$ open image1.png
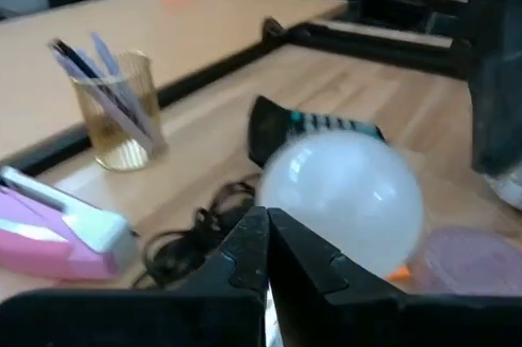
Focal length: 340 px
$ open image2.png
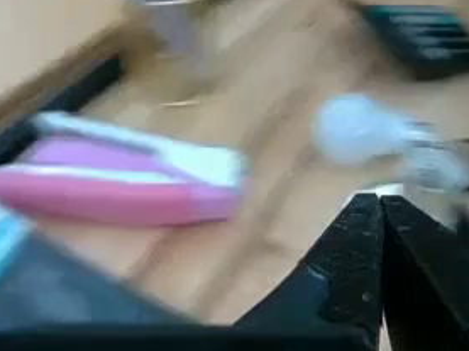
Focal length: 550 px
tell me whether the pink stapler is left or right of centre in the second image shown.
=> Left.
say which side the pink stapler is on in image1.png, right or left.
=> Left.
